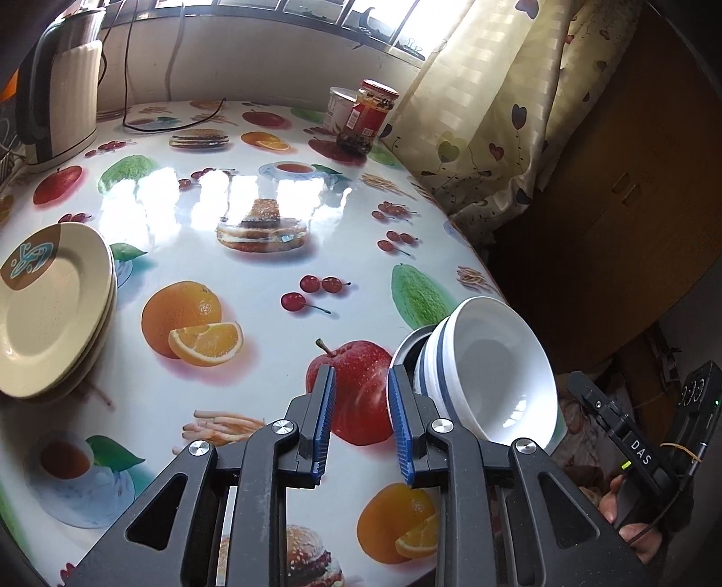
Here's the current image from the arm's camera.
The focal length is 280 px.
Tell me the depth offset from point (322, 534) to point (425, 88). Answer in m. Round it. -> 0.35
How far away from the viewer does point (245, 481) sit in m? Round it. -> 0.05
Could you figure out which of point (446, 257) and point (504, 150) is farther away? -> point (504, 150)
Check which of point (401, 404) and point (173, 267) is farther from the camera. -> point (173, 267)
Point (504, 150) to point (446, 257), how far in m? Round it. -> 0.49
